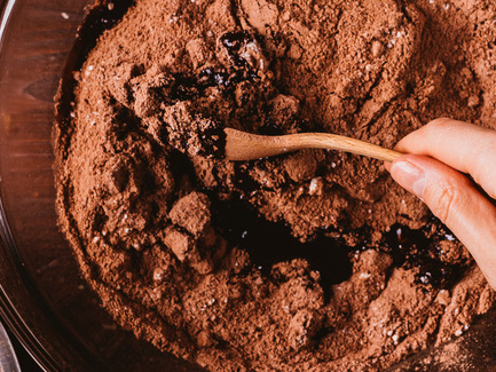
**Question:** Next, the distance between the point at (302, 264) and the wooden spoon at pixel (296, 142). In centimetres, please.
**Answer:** 7.1

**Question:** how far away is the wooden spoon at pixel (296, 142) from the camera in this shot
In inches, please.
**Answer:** 14.5

